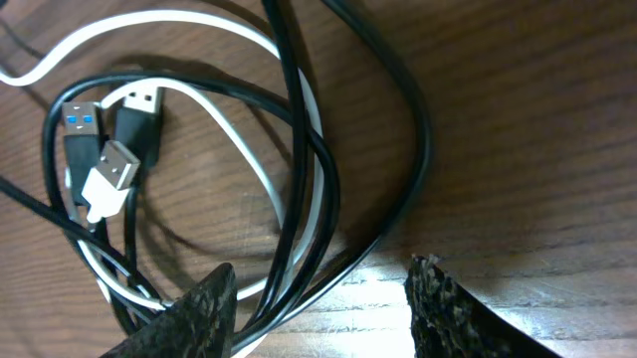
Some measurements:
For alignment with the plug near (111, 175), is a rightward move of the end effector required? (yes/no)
no
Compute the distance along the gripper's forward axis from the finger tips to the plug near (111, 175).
~2.6 cm
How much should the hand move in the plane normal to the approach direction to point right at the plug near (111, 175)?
left by 6.9 cm and up by 2.7 cm
